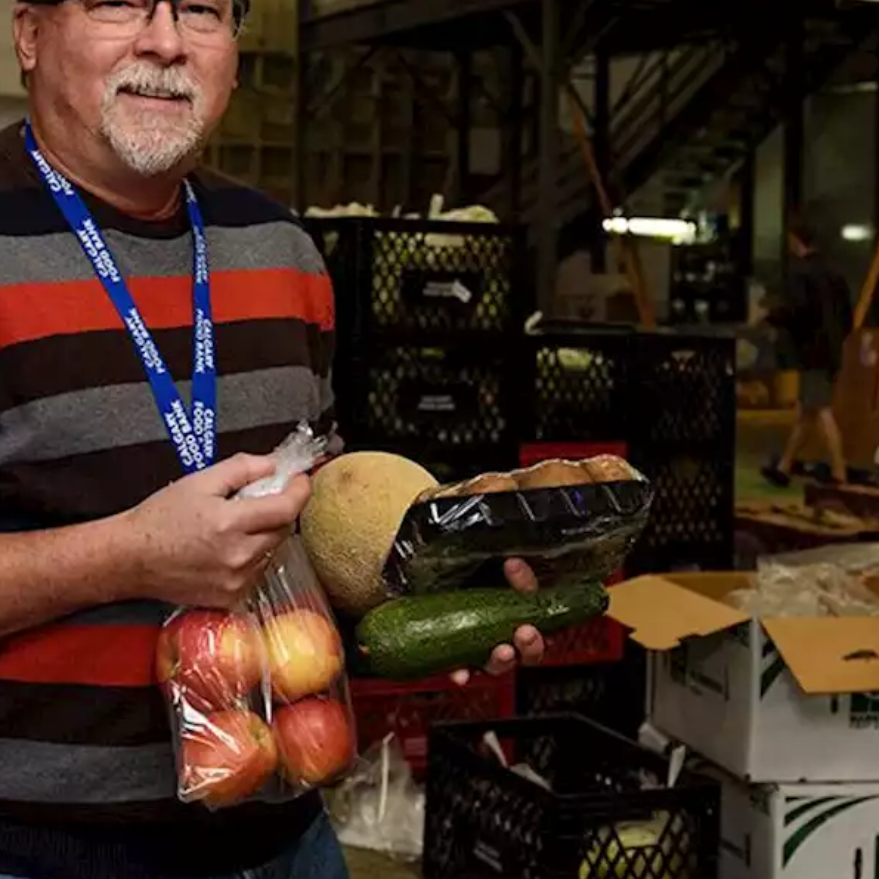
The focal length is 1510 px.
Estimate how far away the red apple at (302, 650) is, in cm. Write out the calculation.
Endpoints: (302, 609), (302, 698)
Actual size ≈ 7.6 cm
Size in pixels = 698 - 609 = 89 px
Distance = focal length × actual size / size in pixels = 1510 × 7.6 / 89 = 128.9 cm
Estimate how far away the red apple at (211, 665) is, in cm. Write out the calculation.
Endpoints: (156, 661), (266, 661)
Actual size ≈ 9.1 cm
Size in pixels = 266 - 156 = 110 px
Distance = focal length × actual size / size in pixels = 1510 × 9.1 / 110 = 124.9 cm
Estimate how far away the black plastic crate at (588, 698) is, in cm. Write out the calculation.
Endpoints: (514, 693), (645, 693)
Actual size ≈ 34.1 cm
Size in pixels = 645 - 514 = 131 px
Distance = focal length × actual size / size in pixels = 1510 × 34.1 / 131 = 393.1 cm
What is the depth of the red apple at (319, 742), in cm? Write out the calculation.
Endpoints: (314, 695), (314, 788)
Actual size ≈ 7.8 cm
Size in pixels = 788 - 695 = 93 px
Distance = focal length × actual size / size in pixels = 1510 × 7.8 / 93 = 126.6 cm
